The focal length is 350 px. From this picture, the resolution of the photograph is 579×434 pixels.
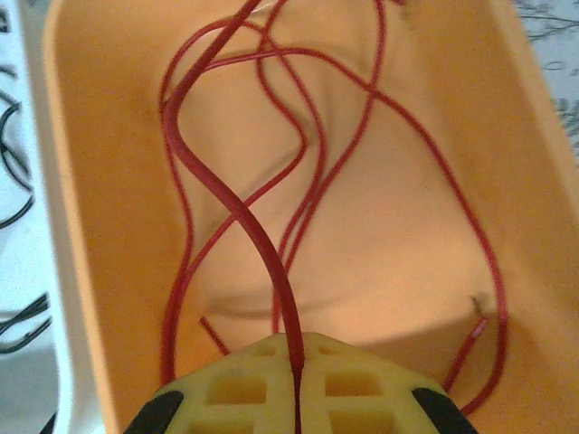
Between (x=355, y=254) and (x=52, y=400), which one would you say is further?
(x=52, y=400)

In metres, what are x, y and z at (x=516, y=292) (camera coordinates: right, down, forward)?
(0.092, 0.031, 0.144)

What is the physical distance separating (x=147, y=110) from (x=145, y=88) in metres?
0.01

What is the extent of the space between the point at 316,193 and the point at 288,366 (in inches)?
4.29

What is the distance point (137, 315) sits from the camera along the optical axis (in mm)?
139

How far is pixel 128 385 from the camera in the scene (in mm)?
126

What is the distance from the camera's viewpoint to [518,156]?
0.12 m

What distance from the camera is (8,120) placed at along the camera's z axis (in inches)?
8.74

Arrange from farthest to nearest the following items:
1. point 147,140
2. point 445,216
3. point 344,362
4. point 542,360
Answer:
1. point 147,140
2. point 445,216
3. point 542,360
4. point 344,362

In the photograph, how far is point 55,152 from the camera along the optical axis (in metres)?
0.14

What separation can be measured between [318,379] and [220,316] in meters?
0.12

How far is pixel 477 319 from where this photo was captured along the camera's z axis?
0.15m

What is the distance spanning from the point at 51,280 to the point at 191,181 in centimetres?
7.9

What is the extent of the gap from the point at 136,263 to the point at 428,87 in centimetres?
15.2

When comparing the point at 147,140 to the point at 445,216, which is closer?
the point at 445,216

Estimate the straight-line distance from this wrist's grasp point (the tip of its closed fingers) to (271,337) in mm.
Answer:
11

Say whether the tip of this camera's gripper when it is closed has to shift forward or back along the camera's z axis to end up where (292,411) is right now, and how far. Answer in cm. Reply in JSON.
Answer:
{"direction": "back", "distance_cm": 3.5}

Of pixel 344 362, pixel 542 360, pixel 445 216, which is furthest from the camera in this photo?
pixel 445 216

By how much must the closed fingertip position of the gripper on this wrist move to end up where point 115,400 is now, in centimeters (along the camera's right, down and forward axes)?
(-6.2, 2.8, 2.7)

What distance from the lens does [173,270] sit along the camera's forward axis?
166 millimetres

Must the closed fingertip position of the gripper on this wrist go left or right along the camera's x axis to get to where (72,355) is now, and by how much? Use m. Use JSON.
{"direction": "left", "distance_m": 0.080}

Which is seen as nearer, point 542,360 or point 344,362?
point 344,362

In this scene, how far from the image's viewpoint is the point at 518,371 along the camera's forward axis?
141mm

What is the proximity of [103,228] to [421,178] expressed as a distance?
0.14m

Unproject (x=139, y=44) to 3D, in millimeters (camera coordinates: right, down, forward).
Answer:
(-76, -86, 175)

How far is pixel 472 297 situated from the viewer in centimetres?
15.4

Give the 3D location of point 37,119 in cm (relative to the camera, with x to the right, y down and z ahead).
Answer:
(-10.0, -3.8, 13.7)
